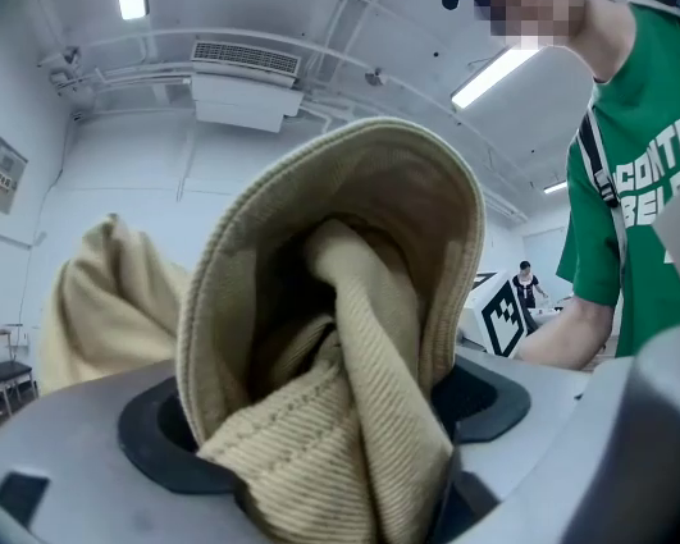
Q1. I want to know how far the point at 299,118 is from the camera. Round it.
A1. 62 in

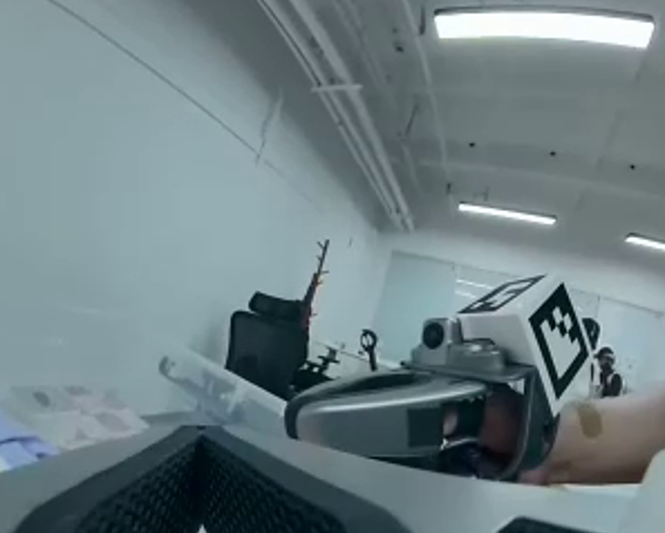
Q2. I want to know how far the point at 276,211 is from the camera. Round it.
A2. 114 in

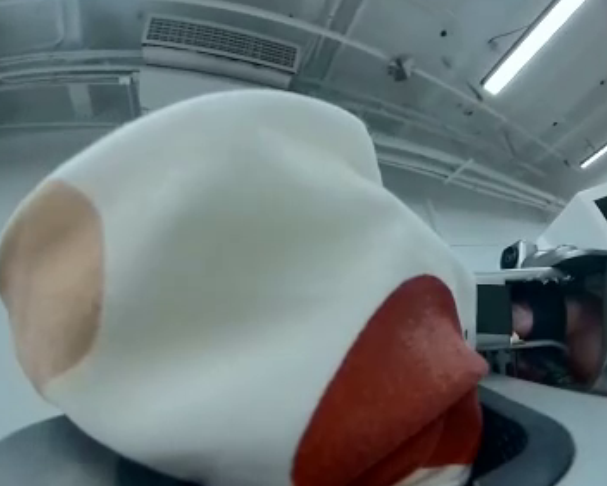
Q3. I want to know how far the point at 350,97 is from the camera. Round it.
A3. 74 in

